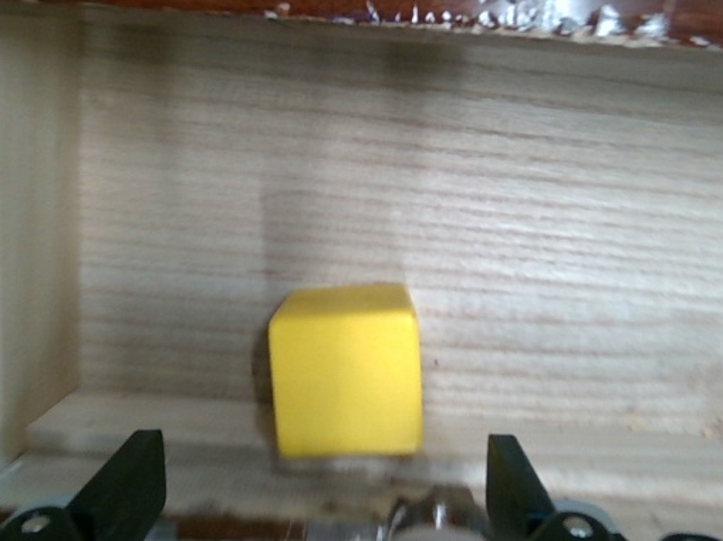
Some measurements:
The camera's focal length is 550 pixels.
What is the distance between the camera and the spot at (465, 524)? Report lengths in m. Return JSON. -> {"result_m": 0.192}
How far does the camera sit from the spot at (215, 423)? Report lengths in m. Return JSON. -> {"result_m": 0.222}
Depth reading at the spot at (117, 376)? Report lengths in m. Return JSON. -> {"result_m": 0.238}
